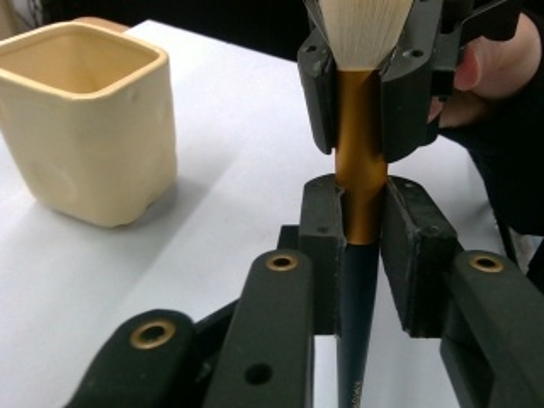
* **the gold ferrule actual length:** 4.2 cm
* **the gold ferrule measured width:** 1.1 cm
* **the gold ferrule depth from viewpoint:** 8.9 cm
* **the cream square cup depth estimate:** 26.4 cm
* **the brush @ (364, 22) camera distance:** 7.9 cm
